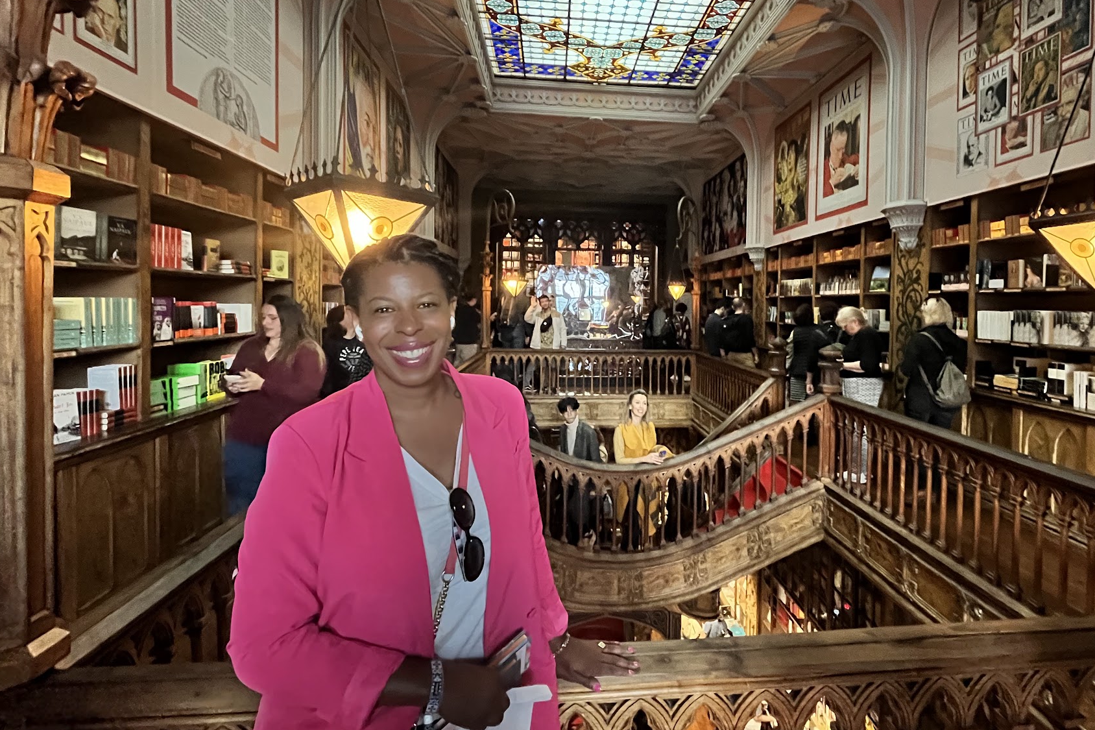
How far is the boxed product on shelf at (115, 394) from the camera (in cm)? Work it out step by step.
Opposite edges: (116, 364), (116, 425)
Physical size: about 34.0 cm
Size in the image = 425 - 364 = 61 px
Focal length: about 610 px
Depth = focal length * physical size / size in the image = 610 * 34.0 / 61 = 340.0 cm
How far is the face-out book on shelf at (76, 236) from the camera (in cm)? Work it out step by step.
Opposite edges: (76, 208), (76, 260)
Physical size: about 27.3 cm
Size in the image = 260 - 208 = 52 px
Depth = focal length * physical size / size in the image = 610 * 27.3 / 52 = 320.2 cm
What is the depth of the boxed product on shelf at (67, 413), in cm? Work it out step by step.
Opposite edges: (66, 388), (67, 442)
Physical size: about 26.8 cm
Size in the image = sqrt((67 - 66)^2 + (442 - 388)^2) = 54 px
Depth = focal length * physical size / size in the image = 610 * 26.8 / 54 = 302.7 cm
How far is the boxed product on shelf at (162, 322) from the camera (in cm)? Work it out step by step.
Opposite edges: (163, 296), (162, 341)
Physical size: about 28.5 cm
Size in the image = sqrt((163 - 162)^2 + (341 - 296)^2) = 45 px
Depth = focal length * physical size / size in the image = 610 * 28.5 / 45 = 386.3 cm
